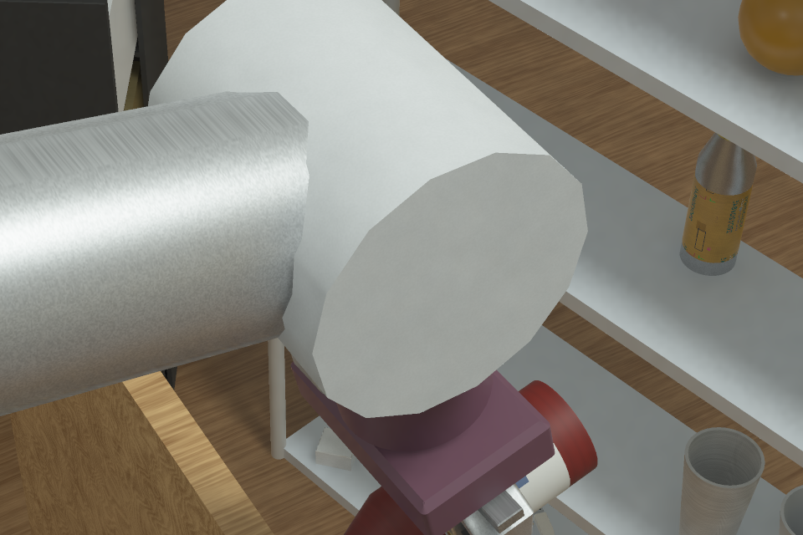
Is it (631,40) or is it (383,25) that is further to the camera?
(631,40)

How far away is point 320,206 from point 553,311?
66.93 inches

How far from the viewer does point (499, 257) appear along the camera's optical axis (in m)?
0.56

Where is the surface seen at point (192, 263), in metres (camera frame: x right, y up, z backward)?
(-0.060, 0.001, -0.509)

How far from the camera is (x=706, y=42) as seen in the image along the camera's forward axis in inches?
51.73

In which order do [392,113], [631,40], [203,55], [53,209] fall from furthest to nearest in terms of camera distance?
[631,40] > [203,55] > [392,113] > [53,209]

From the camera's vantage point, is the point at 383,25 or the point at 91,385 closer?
the point at 91,385

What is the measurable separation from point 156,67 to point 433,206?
4.477ft

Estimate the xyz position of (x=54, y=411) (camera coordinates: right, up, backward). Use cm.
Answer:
(-20.9, -8.7, -106.2)

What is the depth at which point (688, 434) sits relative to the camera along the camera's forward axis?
1.71m

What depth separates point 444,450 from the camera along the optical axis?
0.65 metres

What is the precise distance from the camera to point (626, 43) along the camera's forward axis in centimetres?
131.0

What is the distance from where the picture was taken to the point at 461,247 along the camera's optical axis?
542 millimetres

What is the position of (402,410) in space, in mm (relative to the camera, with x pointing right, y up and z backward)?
(0, -47, -577)

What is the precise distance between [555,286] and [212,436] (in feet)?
4.91

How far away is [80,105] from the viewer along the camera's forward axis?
1.61 meters

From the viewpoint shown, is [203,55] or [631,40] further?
[631,40]

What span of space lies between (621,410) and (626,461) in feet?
0.22

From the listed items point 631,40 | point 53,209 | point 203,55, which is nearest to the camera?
point 53,209

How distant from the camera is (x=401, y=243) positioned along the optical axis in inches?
20.63

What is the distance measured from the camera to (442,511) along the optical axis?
2.119ft

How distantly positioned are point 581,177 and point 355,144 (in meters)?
1.07

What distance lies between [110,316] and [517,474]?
216 millimetres
